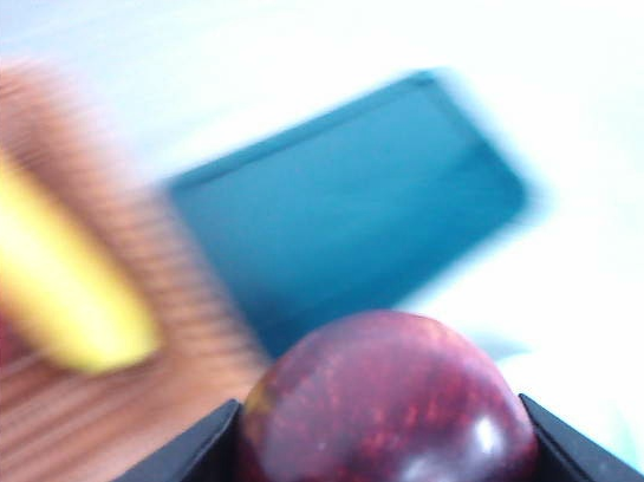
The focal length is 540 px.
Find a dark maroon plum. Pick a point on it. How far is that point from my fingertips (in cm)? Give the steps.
Where the fingertips would meet: at (384, 411), depth: about 12.3 cm
Dark maroon plum: at (388, 442), depth: about 8.6 cm
Ahead = object depth - fingertip depth = 8.6 - 12.3 = -3.7 cm
Right of the fingertips: about 0.0 cm
Down from the fingertips: about -0.4 cm
Distance = sqrt(ahead^2 + right^2 + down^2) = sqrt((-3.7)^2 + 0.0^2 + (-0.4)^2) = 3.7 cm
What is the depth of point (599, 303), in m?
0.418
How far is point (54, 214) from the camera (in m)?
0.312
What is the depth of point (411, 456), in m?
0.085
